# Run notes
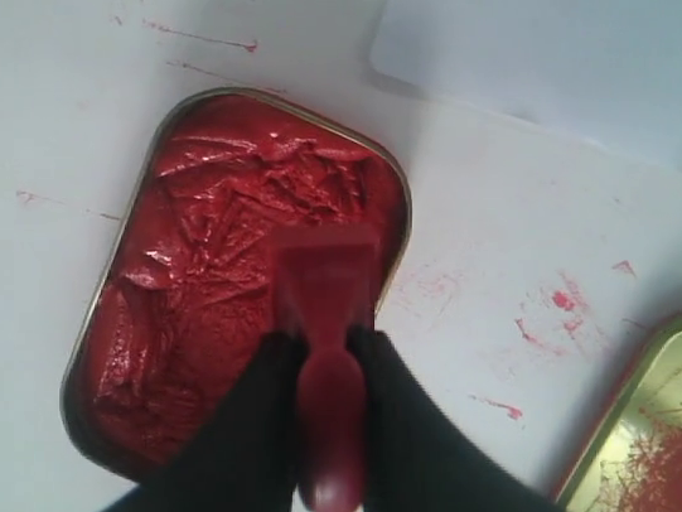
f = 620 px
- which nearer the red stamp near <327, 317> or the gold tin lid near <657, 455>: The red stamp
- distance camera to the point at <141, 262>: 20.2 cm
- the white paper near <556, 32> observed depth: 19.1 cm
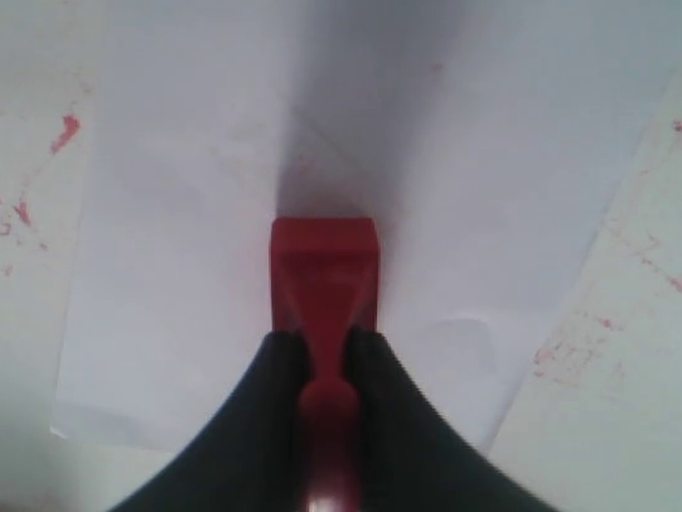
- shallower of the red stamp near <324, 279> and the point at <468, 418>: The red stamp near <324, 279>
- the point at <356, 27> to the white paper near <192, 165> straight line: 4.3 cm
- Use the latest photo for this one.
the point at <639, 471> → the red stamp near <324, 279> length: 11.0 cm
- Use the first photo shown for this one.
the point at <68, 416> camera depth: 20.8 cm
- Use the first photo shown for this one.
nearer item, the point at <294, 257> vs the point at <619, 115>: The point at <294, 257>
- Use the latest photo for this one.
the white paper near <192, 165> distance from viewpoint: 12.4 cm
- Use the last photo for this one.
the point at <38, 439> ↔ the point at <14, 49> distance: 9.7 cm
